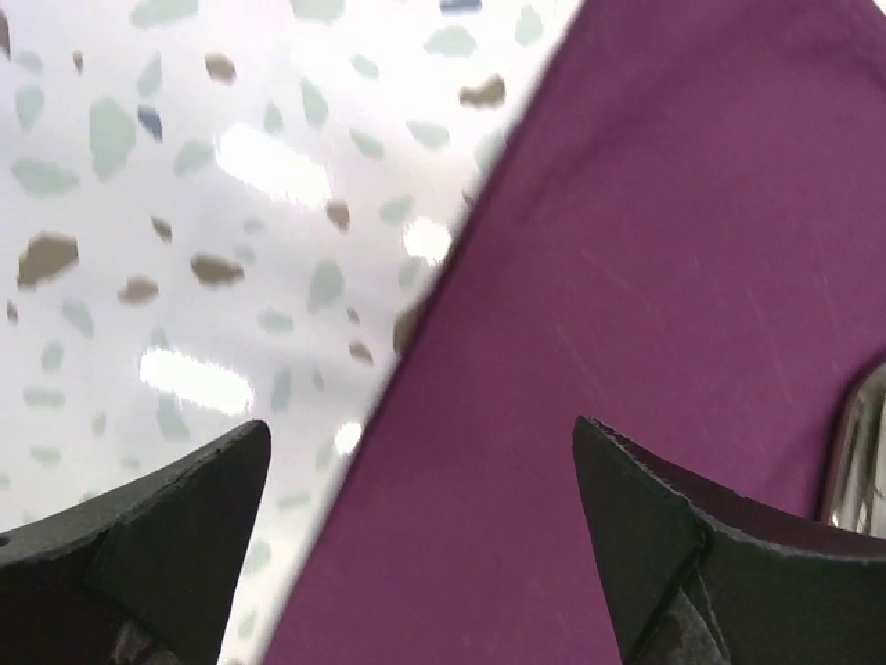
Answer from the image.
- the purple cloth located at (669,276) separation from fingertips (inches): 5.8
